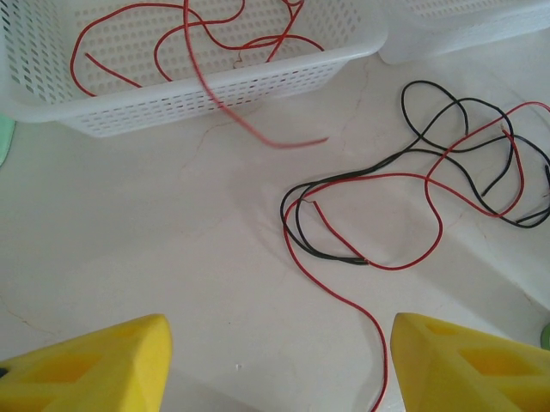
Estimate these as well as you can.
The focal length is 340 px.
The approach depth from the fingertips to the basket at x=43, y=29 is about 31.8 cm.
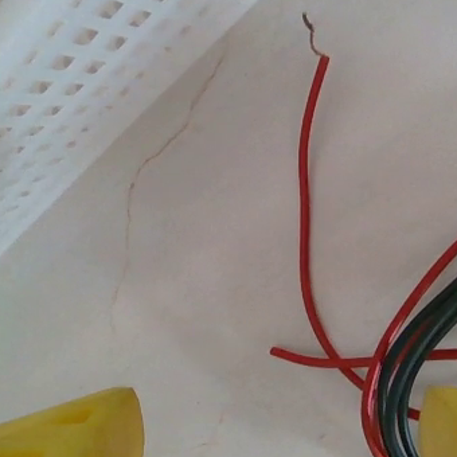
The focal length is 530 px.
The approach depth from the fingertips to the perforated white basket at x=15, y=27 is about 4.7 cm.
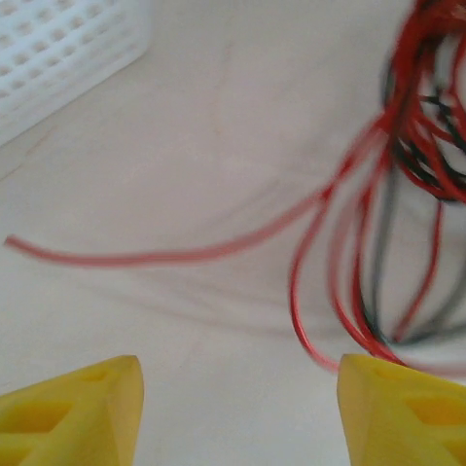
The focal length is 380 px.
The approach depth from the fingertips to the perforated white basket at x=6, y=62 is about 12.3 cm.
